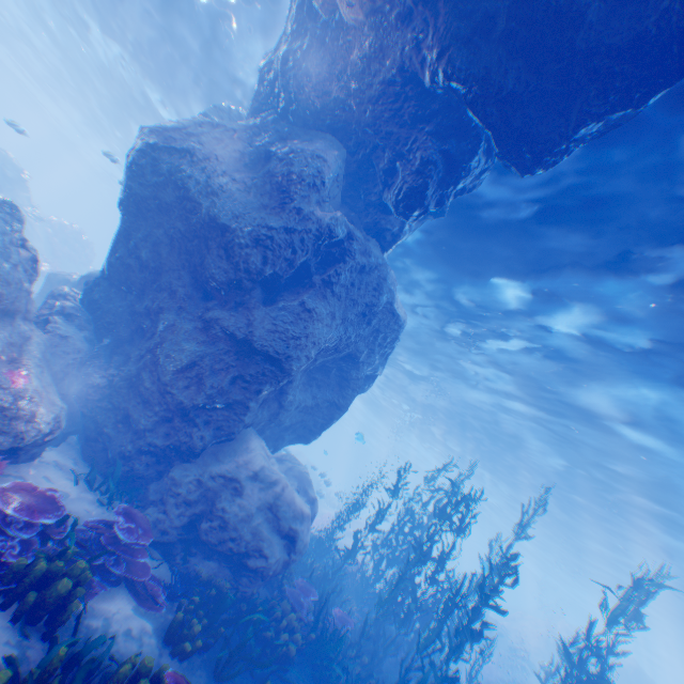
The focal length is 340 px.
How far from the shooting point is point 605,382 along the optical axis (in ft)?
40.9

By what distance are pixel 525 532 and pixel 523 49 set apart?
13.2 metres

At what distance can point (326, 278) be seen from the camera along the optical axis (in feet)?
31.0

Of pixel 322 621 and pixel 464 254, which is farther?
pixel 464 254

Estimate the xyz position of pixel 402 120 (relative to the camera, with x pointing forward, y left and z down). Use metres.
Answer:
(8.04, -1.42, -5.21)

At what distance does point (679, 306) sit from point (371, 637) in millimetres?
12866

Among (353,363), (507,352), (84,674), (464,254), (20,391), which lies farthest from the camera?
(507,352)

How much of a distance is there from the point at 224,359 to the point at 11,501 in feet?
14.6

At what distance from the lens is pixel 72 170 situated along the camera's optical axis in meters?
74.1

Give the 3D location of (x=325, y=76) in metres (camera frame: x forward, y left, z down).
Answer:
(8.19, 0.40, -6.36)

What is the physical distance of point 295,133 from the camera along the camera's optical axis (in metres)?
9.28

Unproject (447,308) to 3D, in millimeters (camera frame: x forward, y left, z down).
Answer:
(15883, -4889, -1563)

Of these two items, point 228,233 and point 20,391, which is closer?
point 20,391

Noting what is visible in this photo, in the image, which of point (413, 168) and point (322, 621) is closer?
point (413, 168)

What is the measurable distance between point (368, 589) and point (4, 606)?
12.1m

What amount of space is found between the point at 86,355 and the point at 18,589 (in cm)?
554

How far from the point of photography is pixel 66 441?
8797 millimetres

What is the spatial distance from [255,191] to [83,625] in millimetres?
8960

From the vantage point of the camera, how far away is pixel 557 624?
30266 mm

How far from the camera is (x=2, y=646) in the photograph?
406 centimetres

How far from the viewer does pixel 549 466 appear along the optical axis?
68.2 feet

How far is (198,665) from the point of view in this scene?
6.11 meters

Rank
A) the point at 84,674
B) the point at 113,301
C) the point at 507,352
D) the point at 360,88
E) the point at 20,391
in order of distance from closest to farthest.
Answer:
the point at 84,674, the point at 20,391, the point at 360,88, the point at 113,301, the point at 507,352
